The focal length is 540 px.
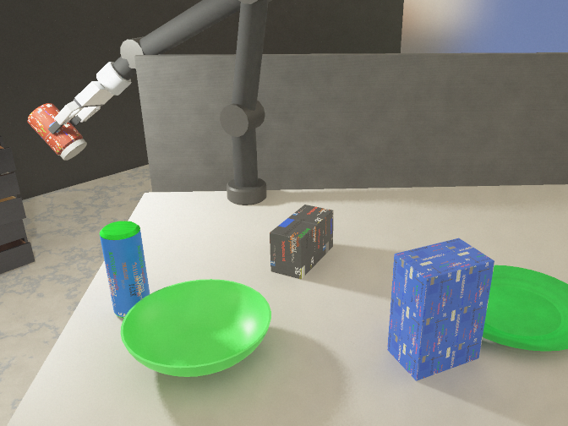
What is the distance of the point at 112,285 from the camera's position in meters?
0.766

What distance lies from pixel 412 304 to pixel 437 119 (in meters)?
0.748

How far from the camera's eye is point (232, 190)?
114.1 centimetres

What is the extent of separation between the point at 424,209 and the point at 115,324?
648 mm

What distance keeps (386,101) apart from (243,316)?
2.293 feet

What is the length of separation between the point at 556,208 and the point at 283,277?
622 millimetres

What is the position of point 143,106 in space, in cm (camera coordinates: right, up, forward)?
(-31.9, 24.3, 125.0)

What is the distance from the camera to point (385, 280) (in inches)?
34.02

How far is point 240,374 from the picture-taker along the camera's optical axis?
2.217ft

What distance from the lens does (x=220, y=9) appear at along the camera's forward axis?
104.0 centimetres

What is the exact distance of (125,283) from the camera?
0.761 meters

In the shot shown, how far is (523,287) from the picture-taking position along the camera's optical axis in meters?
0.823

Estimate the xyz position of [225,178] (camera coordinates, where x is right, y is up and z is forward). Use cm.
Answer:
(-14.2, 8.3, 132.5)

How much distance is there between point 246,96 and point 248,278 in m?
0.380

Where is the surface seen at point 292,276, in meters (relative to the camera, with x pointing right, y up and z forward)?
(0.013, -0.104, 0.879)

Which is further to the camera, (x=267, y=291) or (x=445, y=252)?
(x=267, y=291)

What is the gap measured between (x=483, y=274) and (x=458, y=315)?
58 mm

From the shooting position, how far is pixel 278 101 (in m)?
1.246

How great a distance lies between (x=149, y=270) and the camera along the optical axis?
91.1 centimetres
